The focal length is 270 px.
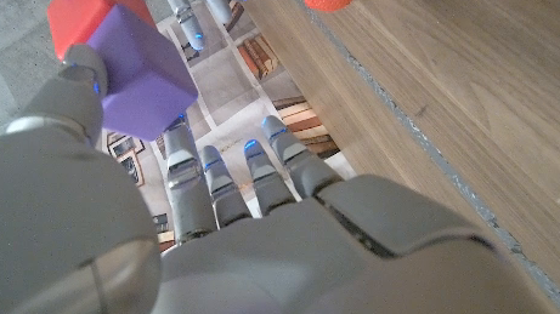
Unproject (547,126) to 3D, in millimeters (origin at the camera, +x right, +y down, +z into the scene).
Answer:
(164, -18, 206)

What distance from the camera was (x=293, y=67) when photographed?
24.96 inches

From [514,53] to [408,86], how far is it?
0.108 m

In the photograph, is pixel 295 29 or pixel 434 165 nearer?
pixel 434 165

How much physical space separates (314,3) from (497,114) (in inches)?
7.22

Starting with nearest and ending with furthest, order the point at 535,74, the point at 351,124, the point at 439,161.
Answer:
the point at 535,74 < the point at 439,161 < the point at 351,124

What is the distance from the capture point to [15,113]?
80.3 cm

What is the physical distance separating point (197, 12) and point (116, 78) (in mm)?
869

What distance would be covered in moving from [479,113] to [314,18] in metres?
0.259

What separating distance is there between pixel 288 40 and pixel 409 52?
0.340 meters

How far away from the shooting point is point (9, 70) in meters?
0.698

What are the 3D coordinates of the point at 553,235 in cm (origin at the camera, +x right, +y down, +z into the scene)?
(19.9, 5.4, 24.6)

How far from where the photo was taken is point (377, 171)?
1.595 feet

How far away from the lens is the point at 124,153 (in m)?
0.686

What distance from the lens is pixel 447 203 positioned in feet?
1.141

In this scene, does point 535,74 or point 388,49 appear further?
point 388,49

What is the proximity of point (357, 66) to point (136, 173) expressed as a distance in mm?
571

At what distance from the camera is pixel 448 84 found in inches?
10.16

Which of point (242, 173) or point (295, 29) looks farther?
point (242, 173)

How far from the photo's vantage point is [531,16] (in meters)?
0.181

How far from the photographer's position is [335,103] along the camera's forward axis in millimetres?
508

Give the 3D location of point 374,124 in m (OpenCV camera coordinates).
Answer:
(0.127, -0.043, 0.413)

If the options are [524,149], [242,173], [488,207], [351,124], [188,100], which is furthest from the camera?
[242,173]
